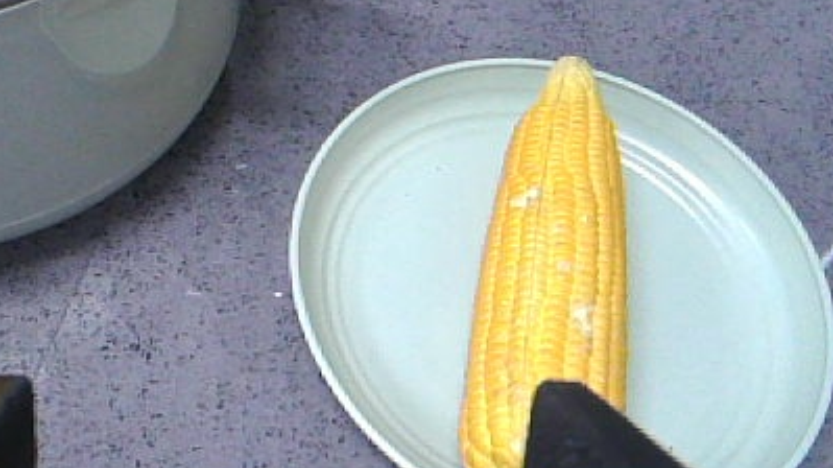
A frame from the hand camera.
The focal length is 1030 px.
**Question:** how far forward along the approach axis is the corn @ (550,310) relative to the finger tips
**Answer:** 0.204 metres

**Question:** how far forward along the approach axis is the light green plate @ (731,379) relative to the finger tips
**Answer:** 0.223 metres

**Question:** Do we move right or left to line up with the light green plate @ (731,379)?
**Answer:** right

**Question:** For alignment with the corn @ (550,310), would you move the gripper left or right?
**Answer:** right

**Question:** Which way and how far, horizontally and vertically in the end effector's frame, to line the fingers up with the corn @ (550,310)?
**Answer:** 0.089 metres to the right and 0.087 metres down

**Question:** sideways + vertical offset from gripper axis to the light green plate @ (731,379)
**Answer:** 0.161 metres to the right and 0.124 metres down

